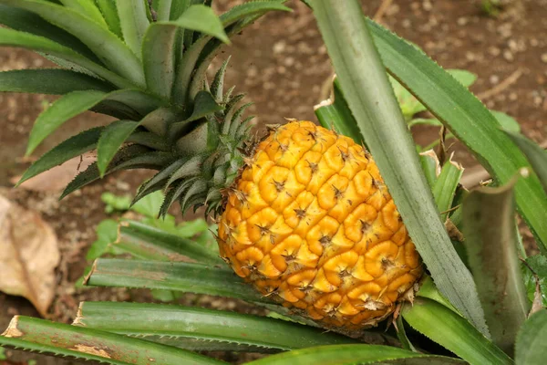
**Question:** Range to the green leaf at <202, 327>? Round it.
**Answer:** 69 cm

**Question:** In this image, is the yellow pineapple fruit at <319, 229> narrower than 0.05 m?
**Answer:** no

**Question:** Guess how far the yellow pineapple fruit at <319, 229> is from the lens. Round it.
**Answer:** 63 cm

